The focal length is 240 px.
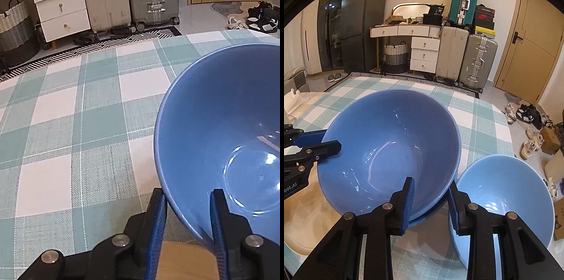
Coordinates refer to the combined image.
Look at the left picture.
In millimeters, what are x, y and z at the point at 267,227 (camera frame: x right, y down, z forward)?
(94, 69, 152)

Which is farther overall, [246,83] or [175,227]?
[175,227]

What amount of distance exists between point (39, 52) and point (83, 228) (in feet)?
5.84

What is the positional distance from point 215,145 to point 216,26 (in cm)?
164.2

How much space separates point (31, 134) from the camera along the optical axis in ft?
1.06

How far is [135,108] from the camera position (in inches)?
12.69

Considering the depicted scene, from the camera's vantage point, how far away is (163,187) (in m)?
0.11

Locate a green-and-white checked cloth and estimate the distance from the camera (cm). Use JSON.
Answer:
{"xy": [43, 143], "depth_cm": 30.7}

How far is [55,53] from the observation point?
1.55 m

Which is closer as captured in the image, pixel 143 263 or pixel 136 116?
pixel 143 263

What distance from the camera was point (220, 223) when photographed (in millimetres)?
85

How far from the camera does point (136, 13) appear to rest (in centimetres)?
147.7

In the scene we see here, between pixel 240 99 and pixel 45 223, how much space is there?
0.748 ft

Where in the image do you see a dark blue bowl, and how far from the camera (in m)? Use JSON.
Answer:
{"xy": [272, 143], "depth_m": 0.189}

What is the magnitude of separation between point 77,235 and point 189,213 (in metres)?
0.14

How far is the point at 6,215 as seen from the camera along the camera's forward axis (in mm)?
239

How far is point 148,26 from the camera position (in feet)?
5.23

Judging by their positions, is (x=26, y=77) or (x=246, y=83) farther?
(x=26, y=77)

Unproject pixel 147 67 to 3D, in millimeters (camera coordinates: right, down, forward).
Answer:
(9, -123, 391)
